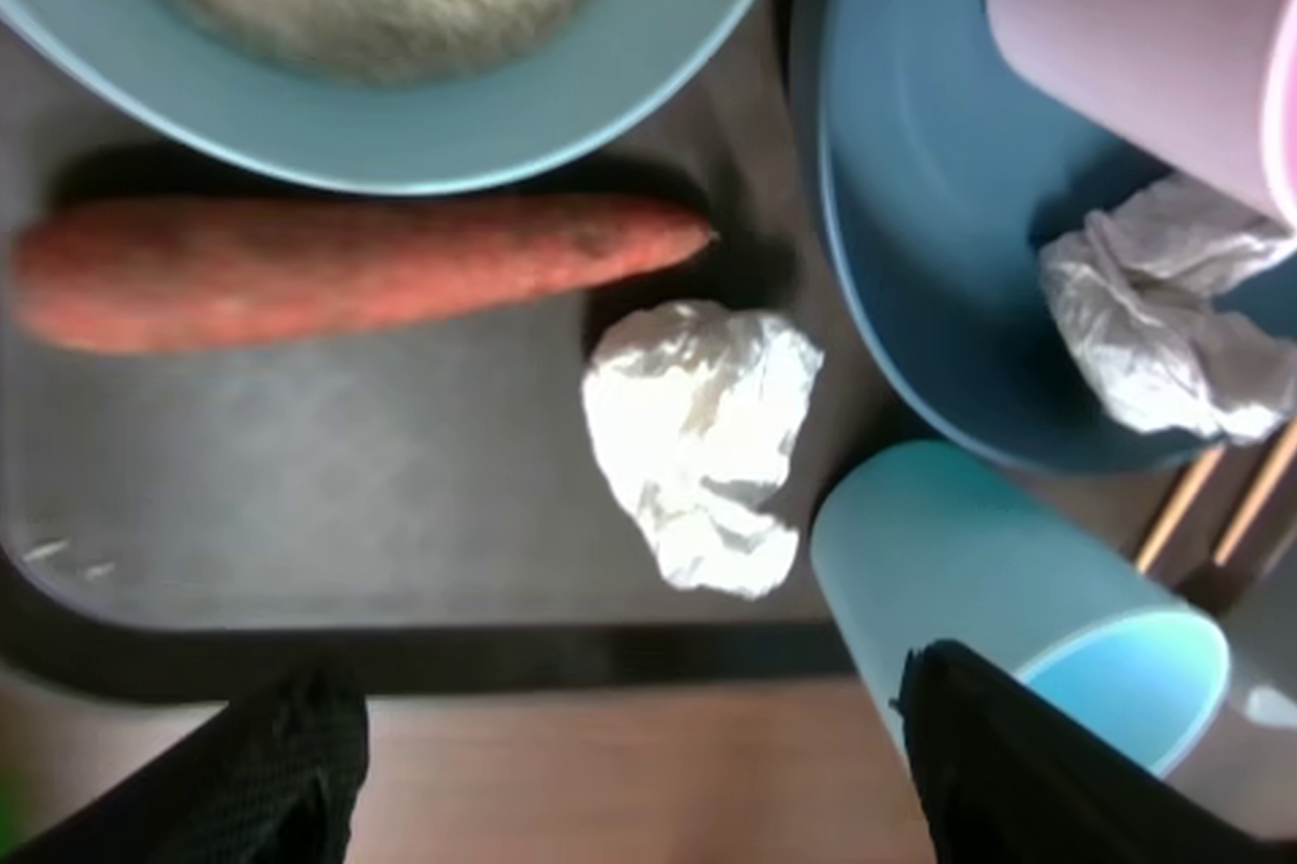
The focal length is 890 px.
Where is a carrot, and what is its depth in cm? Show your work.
Position in the image: (170, 273)
Endpoints: (14, 284), (710, 238)
Apparent size = √((710 − 14)² + (284 − 238)²) = 698 px
Actual size ≈ 12.9 cm
Depth = focal length × actual size ÷ apparent size = 890 × 12.9 ÷ 698 = 16.4 cm
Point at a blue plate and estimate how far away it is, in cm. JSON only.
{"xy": [957, 164], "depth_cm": 21.3}
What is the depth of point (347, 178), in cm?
13.0
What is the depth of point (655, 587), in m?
0.255
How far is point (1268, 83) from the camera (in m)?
0.119
